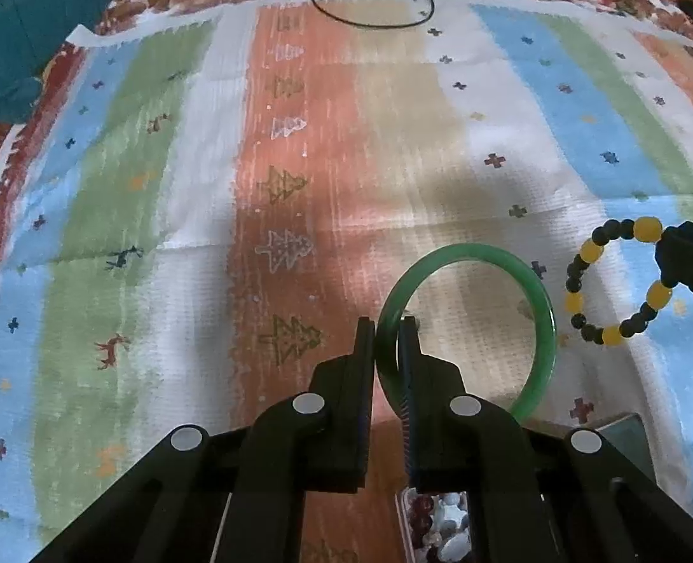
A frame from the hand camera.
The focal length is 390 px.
**Question:** Please report the distance between the lens and the point at column 354, row 415.
**Answer:** 7.9 cm

**Question:** How big is the depth gap between the point at column 503, row 118 and the point at column 238, row 342?
**Answer:** 9.3 cm

**Question:** What's the distance from my viewpoint to the point at column 648, row 29?
**Answer:** 47.9 cm

**Question:** Determine the distance from the point at column 396, row 534 to the point at column 503, row 118.
**Answer:** 37.5 cm

**Question:** Camera distance of the point at column 518, row 288?
**Answer:** 27.2 cm

**Question:** The point at column 396, row 534 is how far from the camera?
**Answer:** 19.8 cm

**Question:** Determine the distance from the point at column 238, row 342 to the point at column 518, row 288.
**Answer:** 20.4 cm

